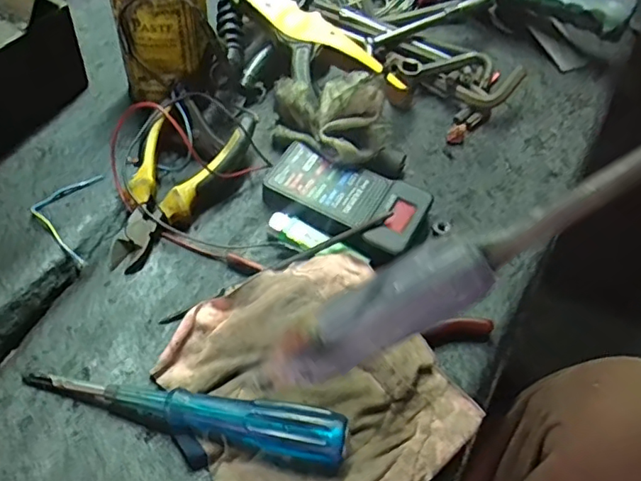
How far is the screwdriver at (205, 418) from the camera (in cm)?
31.4
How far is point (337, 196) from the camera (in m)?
0.406
